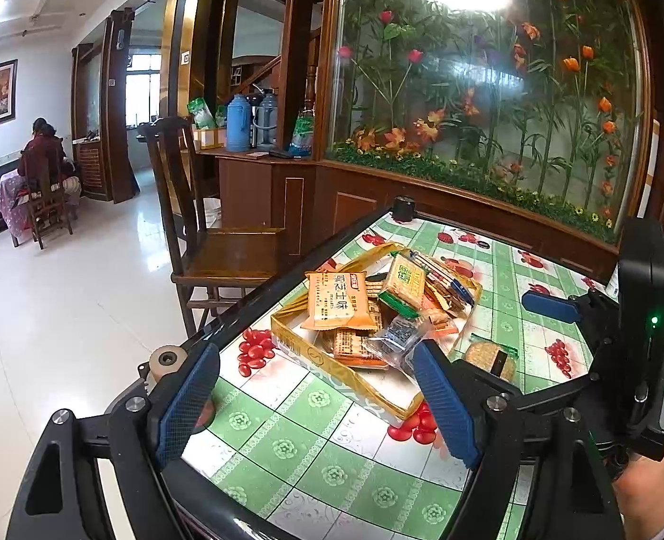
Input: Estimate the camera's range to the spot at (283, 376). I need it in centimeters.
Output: ~29.8 centimeters
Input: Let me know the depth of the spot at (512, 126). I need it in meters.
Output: ~1.094 meters
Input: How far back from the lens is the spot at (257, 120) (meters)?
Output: ~1.570 meters
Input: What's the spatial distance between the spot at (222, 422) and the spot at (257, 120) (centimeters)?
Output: ~173.1 centimeters
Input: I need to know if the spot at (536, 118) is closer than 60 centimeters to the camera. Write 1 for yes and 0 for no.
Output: 0
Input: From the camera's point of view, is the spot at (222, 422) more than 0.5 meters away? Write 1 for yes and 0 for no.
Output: 0
